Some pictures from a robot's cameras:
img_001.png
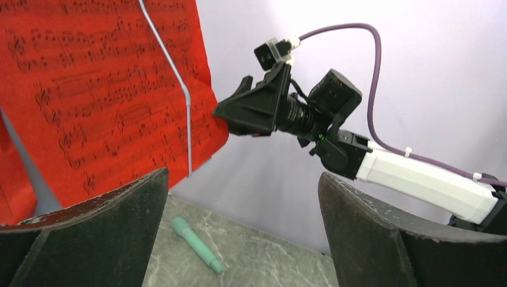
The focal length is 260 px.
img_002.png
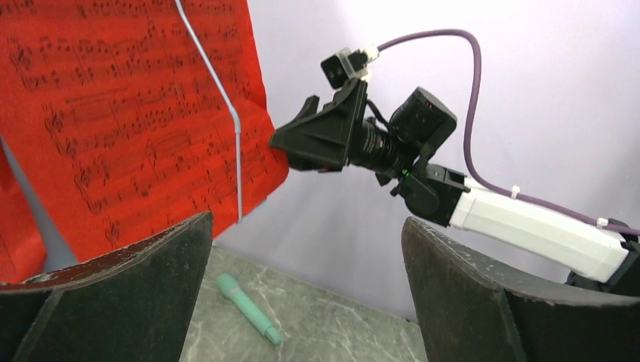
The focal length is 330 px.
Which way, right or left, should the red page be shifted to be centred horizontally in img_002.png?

right

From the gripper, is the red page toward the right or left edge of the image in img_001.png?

left

